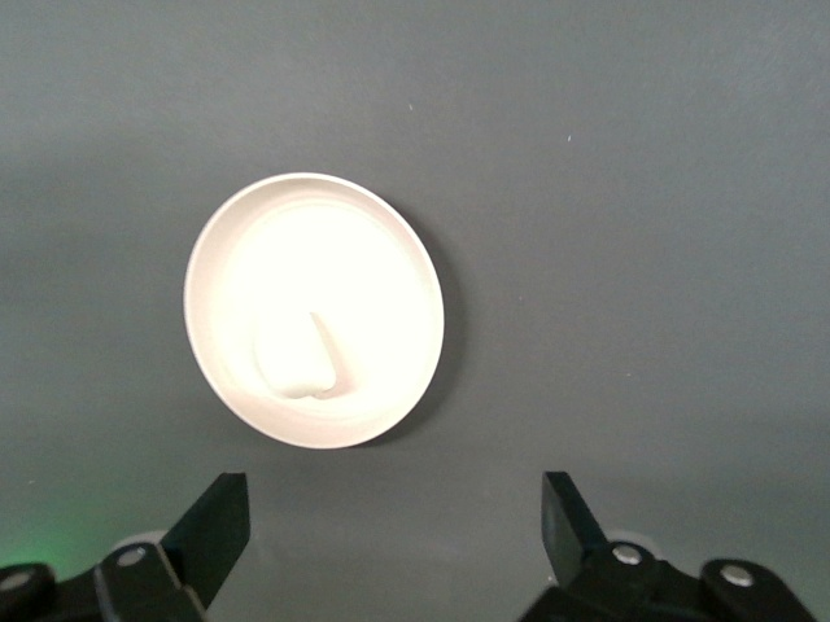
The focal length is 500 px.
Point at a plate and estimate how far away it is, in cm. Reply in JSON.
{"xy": [315, 309], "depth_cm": 37.5}
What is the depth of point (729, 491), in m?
0.336
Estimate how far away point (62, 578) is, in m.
0.474
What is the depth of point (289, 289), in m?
0.376
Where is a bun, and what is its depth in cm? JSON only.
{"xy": [296, 358], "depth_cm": 35.3}
